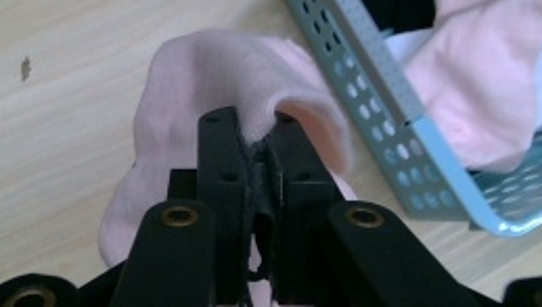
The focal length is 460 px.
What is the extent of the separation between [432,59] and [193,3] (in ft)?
0.51

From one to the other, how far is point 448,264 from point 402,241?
0.835 feet

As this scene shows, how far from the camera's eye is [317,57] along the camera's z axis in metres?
0.31

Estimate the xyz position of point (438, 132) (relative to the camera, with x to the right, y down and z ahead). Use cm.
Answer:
(7.6, -1.0, 22.3)

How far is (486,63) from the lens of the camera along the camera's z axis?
0.925 feet

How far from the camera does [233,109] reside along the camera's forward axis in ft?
0.41

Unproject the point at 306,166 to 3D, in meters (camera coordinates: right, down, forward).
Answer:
(0.006, 0.002, 0.090)

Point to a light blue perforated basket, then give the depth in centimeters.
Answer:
(363, 65), 23.2 centimeters

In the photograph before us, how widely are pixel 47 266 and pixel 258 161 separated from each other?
204 mm

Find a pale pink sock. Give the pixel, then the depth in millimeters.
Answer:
(222,97), 136 millimeters

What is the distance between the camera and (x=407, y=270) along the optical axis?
6.6cm

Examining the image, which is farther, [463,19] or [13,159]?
[463,19]

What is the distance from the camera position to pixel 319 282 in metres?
0.08

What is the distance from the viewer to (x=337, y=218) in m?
0.08

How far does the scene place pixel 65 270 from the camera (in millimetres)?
252

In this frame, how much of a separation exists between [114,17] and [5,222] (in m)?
0.14

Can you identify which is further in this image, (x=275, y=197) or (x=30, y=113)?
(x=30, y=113)

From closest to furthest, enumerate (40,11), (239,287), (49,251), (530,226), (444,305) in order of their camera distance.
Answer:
1. (444,305)
2. (239,287)
3. (530,226)
4. (49,251)
5. (40,11)

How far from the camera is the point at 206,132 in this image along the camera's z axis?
10.3 centimetres
